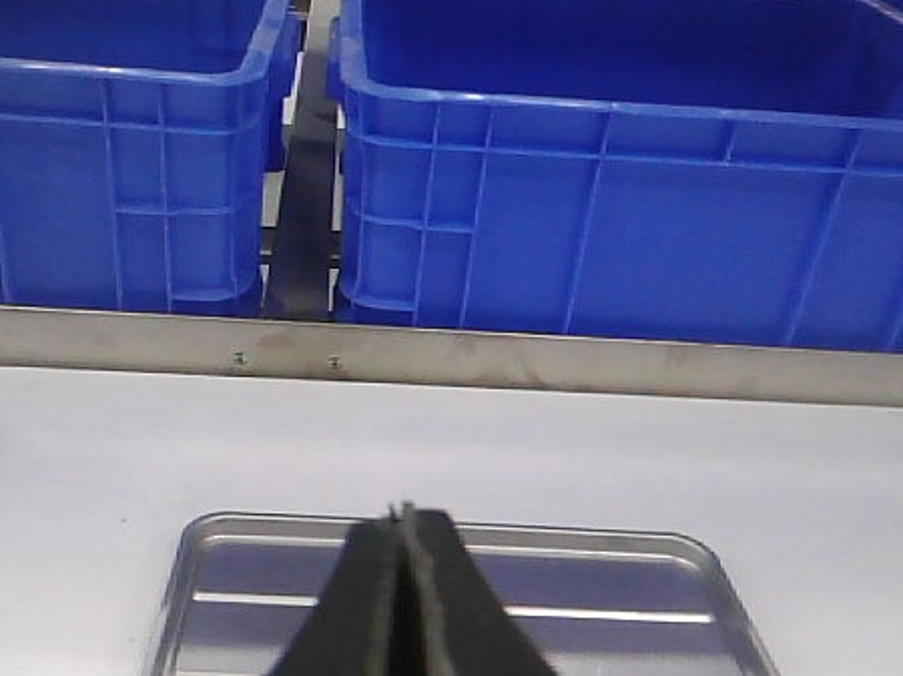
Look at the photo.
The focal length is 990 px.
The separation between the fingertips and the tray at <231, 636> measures 29.3 centimeters.
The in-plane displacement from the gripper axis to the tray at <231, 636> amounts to 6.4 centimeters to the left and 18.1 centimeters down.
